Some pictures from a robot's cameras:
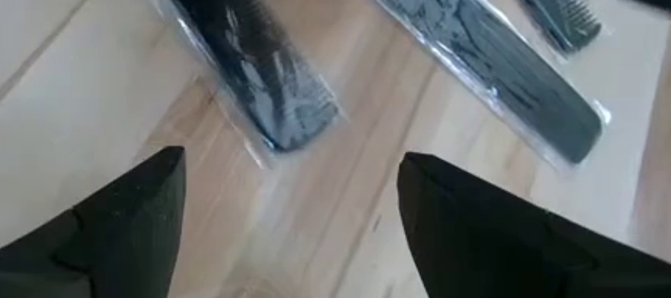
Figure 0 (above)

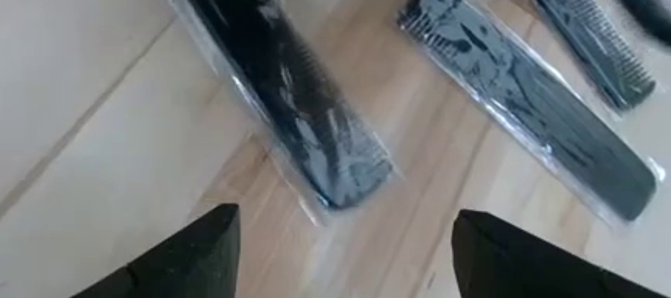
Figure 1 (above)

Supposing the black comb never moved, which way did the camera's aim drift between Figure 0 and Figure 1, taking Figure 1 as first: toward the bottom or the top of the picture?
the bottom
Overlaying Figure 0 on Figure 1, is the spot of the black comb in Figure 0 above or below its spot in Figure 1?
above
